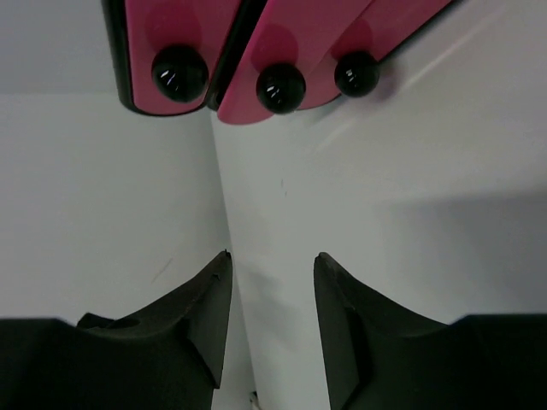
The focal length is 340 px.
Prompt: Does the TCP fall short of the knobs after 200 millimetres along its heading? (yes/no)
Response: no

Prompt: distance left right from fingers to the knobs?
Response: 5 millimetres right

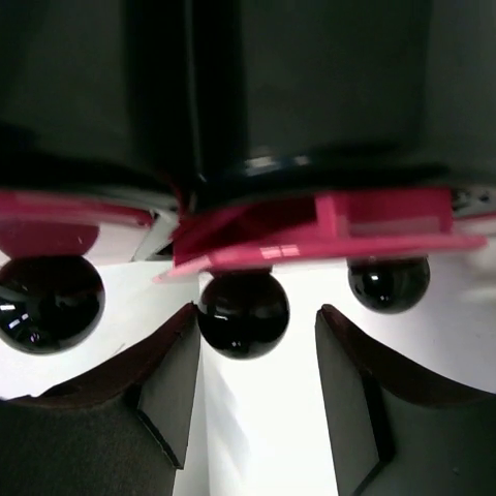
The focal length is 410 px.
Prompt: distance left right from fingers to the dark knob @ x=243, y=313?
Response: 4 millimetres left

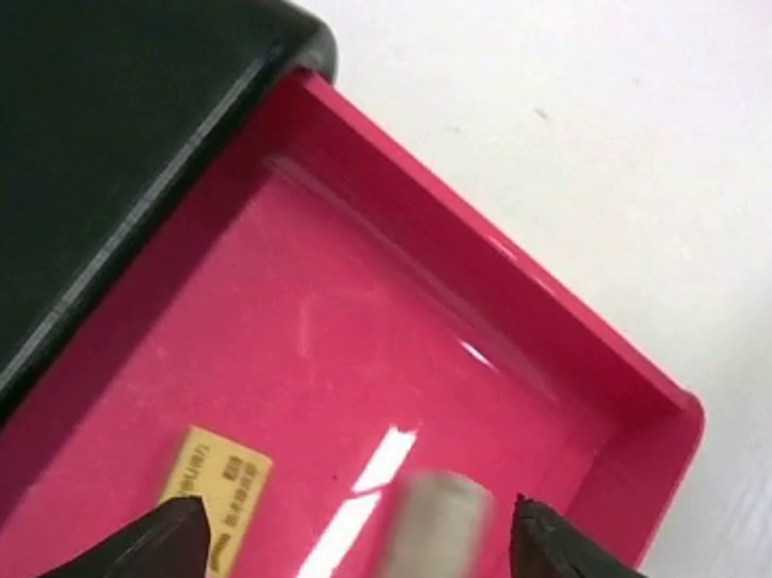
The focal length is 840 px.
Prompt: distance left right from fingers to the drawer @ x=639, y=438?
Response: 78 millimetres right

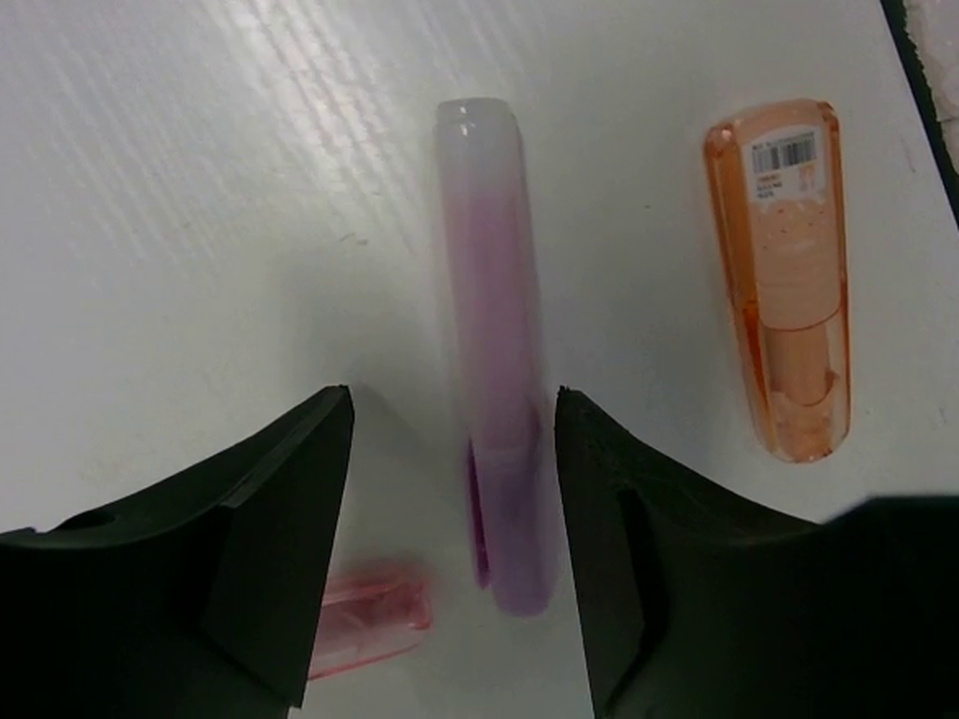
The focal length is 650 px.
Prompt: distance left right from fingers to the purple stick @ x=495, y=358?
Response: 11 millimetres right

